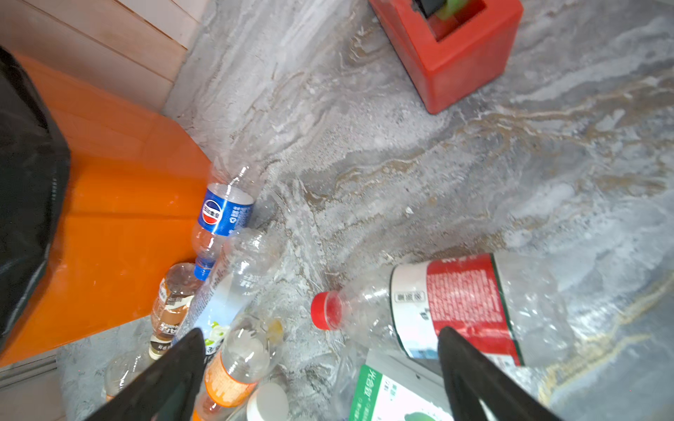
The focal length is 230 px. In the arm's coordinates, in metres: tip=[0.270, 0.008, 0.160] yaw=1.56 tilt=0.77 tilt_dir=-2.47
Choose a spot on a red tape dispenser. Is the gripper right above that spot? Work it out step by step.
Red tape dispenser: pixel (459, 47)
Spot straight below the gripper: (383, 290)
Offset right in the picture ≈ 0.057 m
Offset up in the picture ≈ 0.148 m
Picture right, in the arm's axes = (cos(yaw), sin(yaw)) = (cos(1.56), sin(1.56)) = (0.011, 1.000)
Picture up, in the arm's axes = (-sin(yaw), cos(yaw)) = (-1.000, 0.011)
Move = offset right * picture right + offset up * picture up = 0.057 * (0.011, 1.000) + 0.148 * (-1.000, 0.011) = (-0.147, 0.059) m
Goal = tip + move = (0.270, 0.008) + (-0.147, 0.059) = (0.123, 0.067) m
Distance to move = sqrt((-0.147)^2 + 0.059^2) = 0.158 m
Lined up (within 0.02 m)? 0.158 >= 0.02, so no
